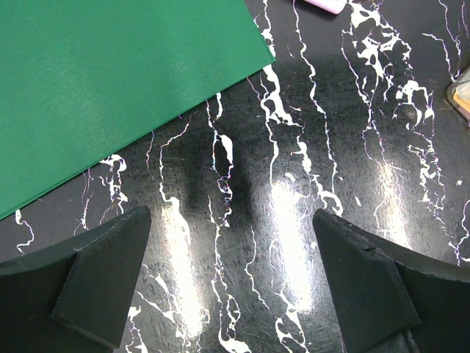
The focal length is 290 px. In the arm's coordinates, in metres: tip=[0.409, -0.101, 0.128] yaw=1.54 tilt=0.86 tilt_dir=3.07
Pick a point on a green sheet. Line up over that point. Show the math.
Green sheet: pixel (110, 81)
Where the gripper would land: (226, 199)
Offset right in the picture ≈ -0.104 m
Offset up in the picture ≈ 0.104 m
Picture right, in the arm's axes = (cos(yaw), sin(yaw)) = (cos(1.54), sin(1.54)) = (0.031, 1.000)
Picture up, in the arm's axes = (-sin(yaw), cos(yaw)) = (-1.000, 0.031)
Move = offset right × picture right + offset up × picture up = -0.104 × (0.031, 1.000) + 0.104 × (-1.000, 0.031) = (-0.107, -0.101) m
New position = tip + move = (0.409, -0.101) + (-0.107, -0.101) = (0.302, -0.202) m
Distance to move = √((-0.107)² + (-0.101)²) = 0.147 m
Already lined up (within 0.02 m)? 0.147 ≥ 0.02, so no
